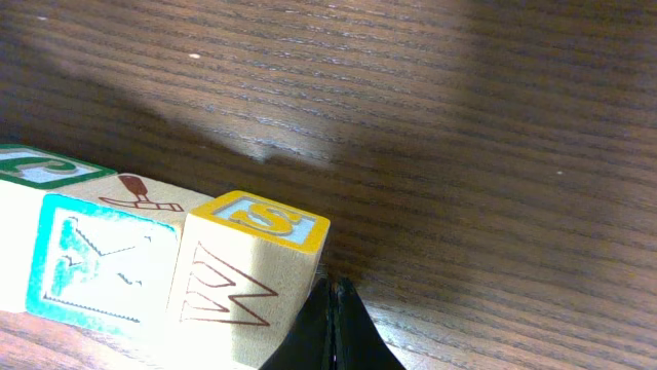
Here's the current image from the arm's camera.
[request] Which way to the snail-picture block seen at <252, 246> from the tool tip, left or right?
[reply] left
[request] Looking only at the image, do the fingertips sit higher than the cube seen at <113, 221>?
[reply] No.
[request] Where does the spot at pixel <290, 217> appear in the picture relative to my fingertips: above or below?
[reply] Above.
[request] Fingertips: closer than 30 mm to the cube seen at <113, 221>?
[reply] No.
